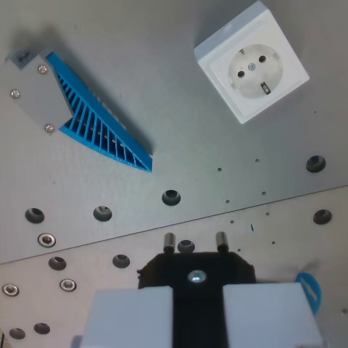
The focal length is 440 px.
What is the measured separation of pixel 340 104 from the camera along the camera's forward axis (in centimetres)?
38.4

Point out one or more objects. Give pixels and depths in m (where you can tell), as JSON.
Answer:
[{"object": "blue cable", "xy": [310, 289]}, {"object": "table", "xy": [171, 87], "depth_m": 0.377}, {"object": "white socket", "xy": [251, 61], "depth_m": 0.334}, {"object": "grey screwed plate", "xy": [91, 115], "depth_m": 0.363}]

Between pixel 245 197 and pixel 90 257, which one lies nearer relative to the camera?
pixel 245 197

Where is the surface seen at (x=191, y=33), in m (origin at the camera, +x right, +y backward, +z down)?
(0.014, -0.358, -0.113)

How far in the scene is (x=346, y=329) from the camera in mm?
501

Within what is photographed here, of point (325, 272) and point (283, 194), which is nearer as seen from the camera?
point (283, 194)

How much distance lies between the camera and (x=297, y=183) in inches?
16.45

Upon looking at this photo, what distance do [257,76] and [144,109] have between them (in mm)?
102

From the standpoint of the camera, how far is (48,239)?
1.467 feet

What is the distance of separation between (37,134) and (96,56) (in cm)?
9.0

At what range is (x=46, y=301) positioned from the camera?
0.48 m

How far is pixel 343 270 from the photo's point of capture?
0.46 m

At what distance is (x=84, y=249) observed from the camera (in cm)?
45.3

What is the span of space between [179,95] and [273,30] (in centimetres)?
10.1

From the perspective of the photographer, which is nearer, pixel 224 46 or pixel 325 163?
pixel 224 46

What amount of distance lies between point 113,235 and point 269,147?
6.98 inches

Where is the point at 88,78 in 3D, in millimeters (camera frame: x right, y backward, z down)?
(-71, -374, -80)

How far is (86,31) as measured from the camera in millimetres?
358
